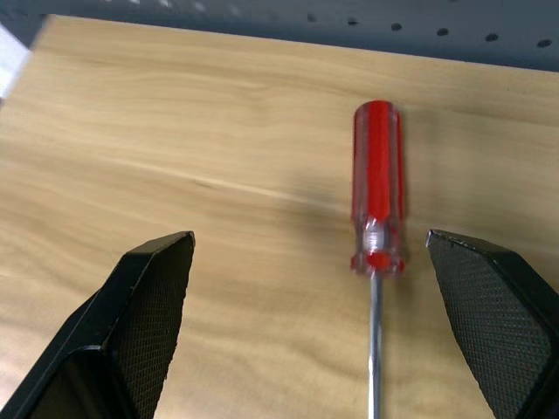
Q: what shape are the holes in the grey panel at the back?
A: small and round
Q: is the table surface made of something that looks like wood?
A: yes, it has a light wood grain look.
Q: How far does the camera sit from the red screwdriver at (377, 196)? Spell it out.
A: sixteen centimetres
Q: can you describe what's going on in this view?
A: a screwdriver with a red and clear handle is lying on a light wooden surface, with its metal shaft pointing toward the bottom of the view. two black gripper fingers with textured pads are on either side of it. a dark grey panel with small holes runs along the top.
